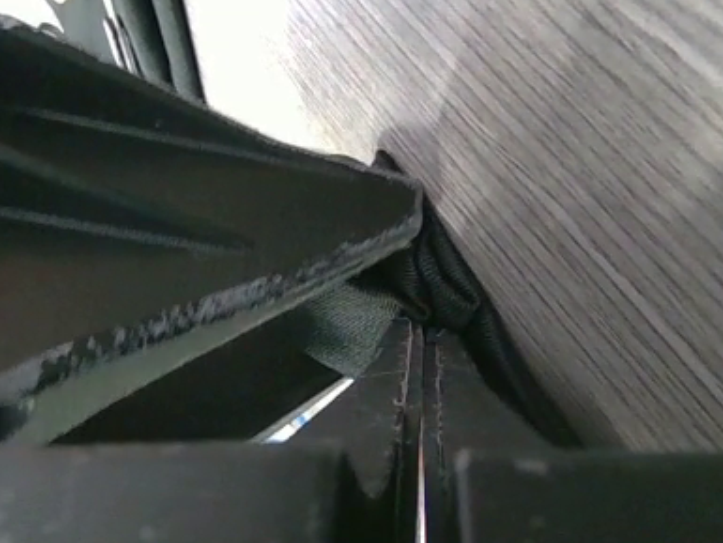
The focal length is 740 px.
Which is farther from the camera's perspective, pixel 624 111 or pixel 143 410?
pixel 143 410

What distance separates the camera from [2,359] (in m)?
0.103

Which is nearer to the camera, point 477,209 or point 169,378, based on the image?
point 477,209

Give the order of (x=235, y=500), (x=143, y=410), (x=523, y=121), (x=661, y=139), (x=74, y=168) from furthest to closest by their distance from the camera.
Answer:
(x=143, y=410) → (x=74, y=168) → (x=523, y=121) → (x=661, y=139) → (x=235, y=500)

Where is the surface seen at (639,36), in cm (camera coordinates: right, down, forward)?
(2.9, -2.5, 7.4)

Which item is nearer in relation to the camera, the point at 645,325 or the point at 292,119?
the point at 645,325

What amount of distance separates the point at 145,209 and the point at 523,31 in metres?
0.063

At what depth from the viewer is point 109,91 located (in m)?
0.126

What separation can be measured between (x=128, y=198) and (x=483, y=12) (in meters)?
0.061

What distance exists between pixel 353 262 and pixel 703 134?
0.068 m

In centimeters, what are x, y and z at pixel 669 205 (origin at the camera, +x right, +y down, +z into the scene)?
(3.6, -0.8, 8.1)

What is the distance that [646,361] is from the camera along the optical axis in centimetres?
9.9

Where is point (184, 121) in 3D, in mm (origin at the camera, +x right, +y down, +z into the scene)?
(-30, -26, 130)

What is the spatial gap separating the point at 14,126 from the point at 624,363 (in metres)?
0.104

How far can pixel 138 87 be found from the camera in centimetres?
12.6

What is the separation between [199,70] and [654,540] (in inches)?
10.55

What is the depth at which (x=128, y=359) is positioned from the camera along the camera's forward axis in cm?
10.5

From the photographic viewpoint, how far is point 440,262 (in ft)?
0.467

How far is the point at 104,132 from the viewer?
13.0 centimetres

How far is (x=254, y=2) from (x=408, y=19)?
0.259 feet

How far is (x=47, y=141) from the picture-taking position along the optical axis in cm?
12.6

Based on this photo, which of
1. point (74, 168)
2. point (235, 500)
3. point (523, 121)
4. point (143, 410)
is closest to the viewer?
point (235, 500)

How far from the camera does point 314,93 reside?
17.4 cm
